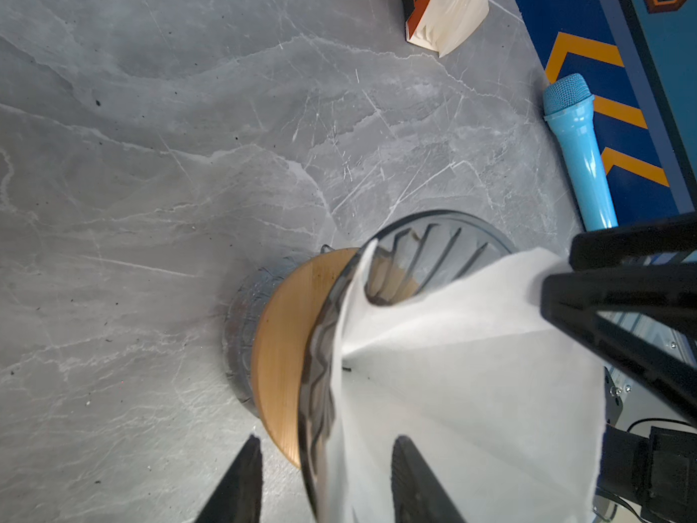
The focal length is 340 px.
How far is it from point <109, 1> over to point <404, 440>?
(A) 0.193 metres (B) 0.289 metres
B
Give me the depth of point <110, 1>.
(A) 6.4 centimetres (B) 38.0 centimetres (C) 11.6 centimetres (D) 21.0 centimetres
D
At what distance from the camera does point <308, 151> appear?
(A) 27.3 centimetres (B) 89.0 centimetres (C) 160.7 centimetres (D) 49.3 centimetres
A
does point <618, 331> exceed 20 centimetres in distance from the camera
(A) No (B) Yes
A
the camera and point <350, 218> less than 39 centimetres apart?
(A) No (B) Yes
B
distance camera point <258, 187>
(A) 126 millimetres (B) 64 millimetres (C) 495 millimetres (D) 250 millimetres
D
